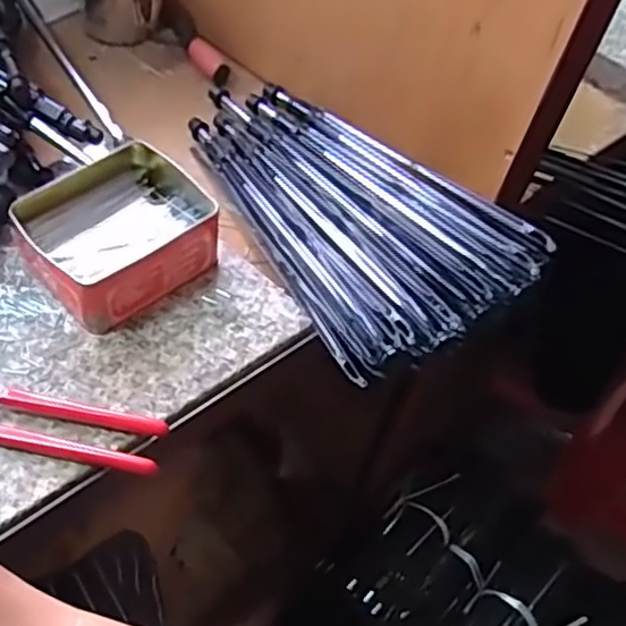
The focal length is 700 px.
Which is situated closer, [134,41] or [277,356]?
[277,356]

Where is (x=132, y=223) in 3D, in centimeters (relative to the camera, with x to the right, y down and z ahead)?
(-13.5, -6.1, 52.0)

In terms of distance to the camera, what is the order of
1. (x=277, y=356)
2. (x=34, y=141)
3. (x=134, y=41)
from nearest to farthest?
(x=277, y=356), (x=34, y=141), (x=134, y=41)

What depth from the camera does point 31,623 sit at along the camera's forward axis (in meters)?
0.22

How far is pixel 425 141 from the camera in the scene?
63.5cm

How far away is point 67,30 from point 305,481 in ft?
2.23

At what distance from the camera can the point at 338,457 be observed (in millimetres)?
1050

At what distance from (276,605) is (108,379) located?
0.72 metres

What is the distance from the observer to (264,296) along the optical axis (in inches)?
20.58

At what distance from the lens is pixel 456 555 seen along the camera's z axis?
1.01m

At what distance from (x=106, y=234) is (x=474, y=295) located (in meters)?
0.26

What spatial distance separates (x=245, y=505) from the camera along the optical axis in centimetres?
113.6

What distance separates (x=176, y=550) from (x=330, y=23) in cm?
79.4

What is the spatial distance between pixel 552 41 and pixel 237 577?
863mm

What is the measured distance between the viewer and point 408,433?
1044 millimetres

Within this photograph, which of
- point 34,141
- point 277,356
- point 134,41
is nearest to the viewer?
point 277,356

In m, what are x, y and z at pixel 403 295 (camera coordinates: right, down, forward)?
(0.058, -0.007, 0.508)

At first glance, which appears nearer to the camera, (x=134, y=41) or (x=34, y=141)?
(x=34, y=141)

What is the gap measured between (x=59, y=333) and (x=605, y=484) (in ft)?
3.18

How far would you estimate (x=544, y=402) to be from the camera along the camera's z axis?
4.013ft

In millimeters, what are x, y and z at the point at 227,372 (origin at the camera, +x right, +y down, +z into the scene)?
(-60, 43, 475)

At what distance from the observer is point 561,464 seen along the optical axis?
1.25 m
